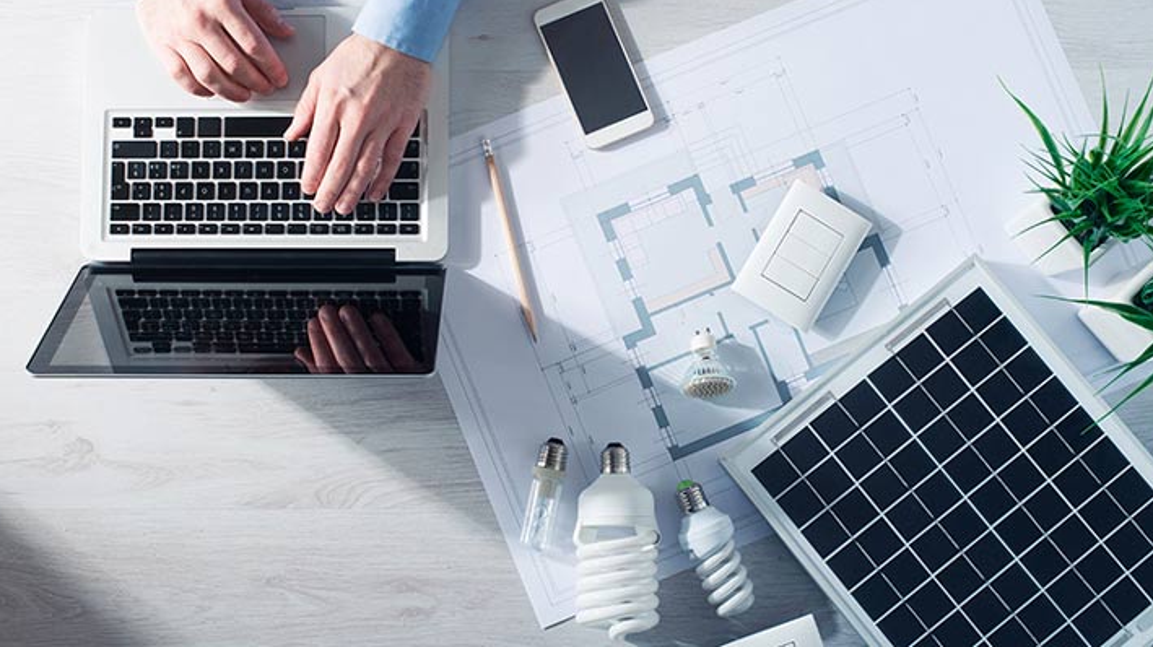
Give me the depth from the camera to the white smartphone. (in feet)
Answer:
4 feet
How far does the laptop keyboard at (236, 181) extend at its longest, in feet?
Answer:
1 foot
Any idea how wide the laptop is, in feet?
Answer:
1 foot
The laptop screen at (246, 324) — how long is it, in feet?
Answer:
1 foot
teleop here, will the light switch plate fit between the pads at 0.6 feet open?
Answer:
Yep
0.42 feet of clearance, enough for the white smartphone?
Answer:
Yep
